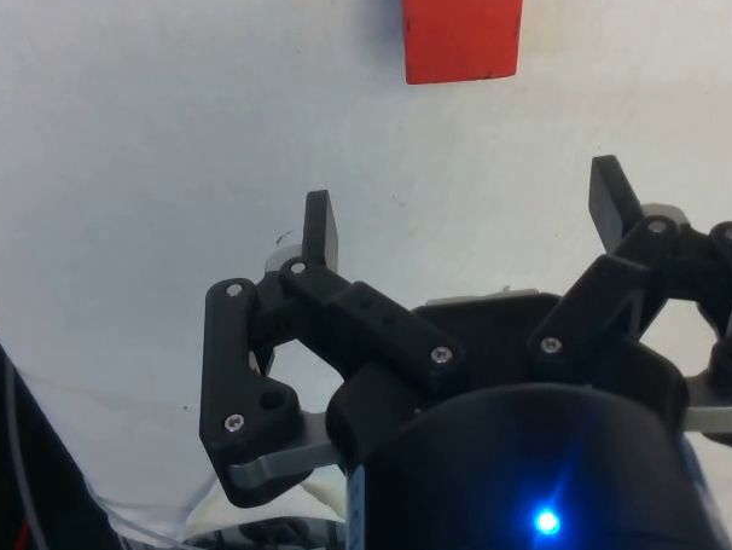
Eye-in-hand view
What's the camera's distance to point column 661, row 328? approx. 53.4 centimeters
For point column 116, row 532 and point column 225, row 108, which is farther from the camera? point column 116, row 532
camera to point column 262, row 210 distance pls approx. 46.0 centimeters
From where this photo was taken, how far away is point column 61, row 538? approx. 87.6 centimeters
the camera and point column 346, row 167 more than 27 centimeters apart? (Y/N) Y
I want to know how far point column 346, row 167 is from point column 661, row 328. approx. 26.6 centimeters
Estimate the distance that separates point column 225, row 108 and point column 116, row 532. approx. 55.2 centimeters
